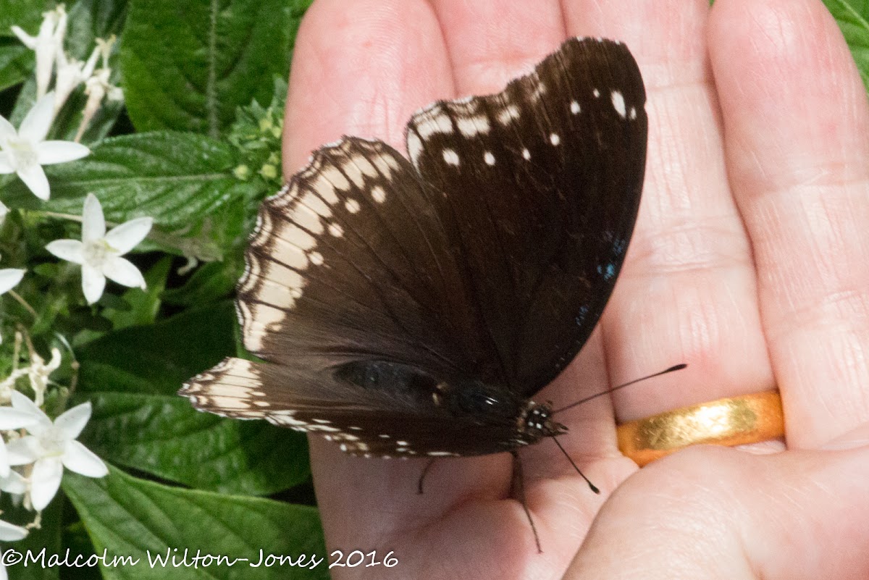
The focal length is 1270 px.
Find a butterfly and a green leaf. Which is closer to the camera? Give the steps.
Butterfly: pixel (443, 267), depth ≈ 15.8 cm
Green leaf: pixel (170, 418), depth ≈ 18.0 cm
Comparison: 15.8 < 18.0
Closer to the camera: butterfly
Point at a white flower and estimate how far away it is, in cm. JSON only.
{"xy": [53, 449], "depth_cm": 16.1}
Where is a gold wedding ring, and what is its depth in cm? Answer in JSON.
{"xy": [703, 426], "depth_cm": 16.6}
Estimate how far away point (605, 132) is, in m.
0.14
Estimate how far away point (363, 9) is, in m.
0.18
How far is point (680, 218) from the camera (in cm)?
18.0
